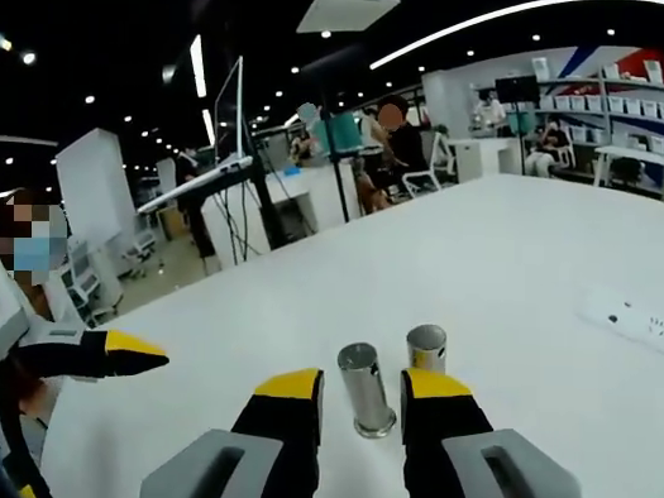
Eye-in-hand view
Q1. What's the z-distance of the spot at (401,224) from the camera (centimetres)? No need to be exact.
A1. 46 centimetres

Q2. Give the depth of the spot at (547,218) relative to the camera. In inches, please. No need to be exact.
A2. 14 inches

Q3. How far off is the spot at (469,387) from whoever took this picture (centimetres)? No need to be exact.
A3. 14 centimetres

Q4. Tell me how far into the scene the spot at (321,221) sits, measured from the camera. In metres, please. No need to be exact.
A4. 2.12 metres

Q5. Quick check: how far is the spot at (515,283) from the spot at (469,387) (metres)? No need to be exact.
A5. 0.14 metres

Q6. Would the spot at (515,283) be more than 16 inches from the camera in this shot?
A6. no

